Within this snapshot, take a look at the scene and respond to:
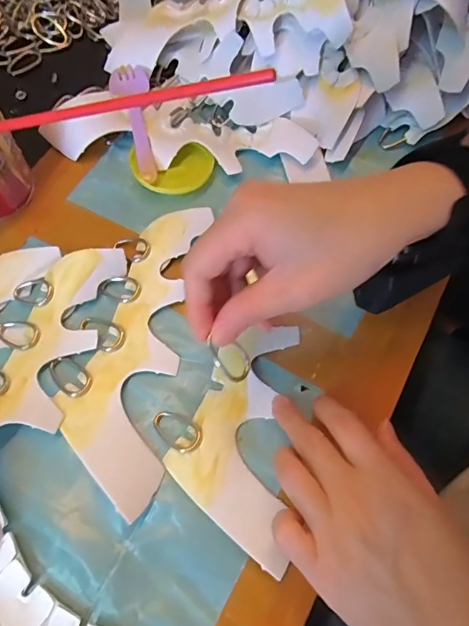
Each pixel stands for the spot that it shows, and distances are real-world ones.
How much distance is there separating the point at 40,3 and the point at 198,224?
28.2 cm

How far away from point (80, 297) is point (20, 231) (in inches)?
3.02

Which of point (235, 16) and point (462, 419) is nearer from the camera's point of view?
point (235, 16)

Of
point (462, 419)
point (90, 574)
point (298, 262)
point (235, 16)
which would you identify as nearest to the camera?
point (298, 262)

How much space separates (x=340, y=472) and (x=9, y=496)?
0.195 metres

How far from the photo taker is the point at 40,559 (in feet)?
0.826

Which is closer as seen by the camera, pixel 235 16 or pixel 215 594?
pixel 215 594

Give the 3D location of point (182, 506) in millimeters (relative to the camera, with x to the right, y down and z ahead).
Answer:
(-31, 118, 266)

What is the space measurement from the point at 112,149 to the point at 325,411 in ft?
0.891

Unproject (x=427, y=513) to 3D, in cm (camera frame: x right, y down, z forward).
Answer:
(9.6, 10.0, 22.1)

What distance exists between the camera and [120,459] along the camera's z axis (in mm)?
268

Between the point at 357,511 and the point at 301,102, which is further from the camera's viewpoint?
the point at 301,102

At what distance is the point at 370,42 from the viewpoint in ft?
1.112

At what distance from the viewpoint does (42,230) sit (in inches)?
13.16

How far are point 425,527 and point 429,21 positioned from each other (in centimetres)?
34.0

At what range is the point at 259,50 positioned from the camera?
1.186 ft

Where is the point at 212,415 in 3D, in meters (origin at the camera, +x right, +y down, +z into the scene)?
(-0.014, 0.066, 0.285)

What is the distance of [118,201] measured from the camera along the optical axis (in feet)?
1.151

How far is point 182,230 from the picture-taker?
0.331 meters

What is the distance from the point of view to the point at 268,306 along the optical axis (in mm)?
224

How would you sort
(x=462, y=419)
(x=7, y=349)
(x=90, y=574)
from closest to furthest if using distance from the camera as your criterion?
(x=90, y=574)
(x=7, y=349)
(x=462, y=419)

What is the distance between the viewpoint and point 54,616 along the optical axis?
239mm

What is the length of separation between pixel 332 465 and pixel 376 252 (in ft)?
0.374
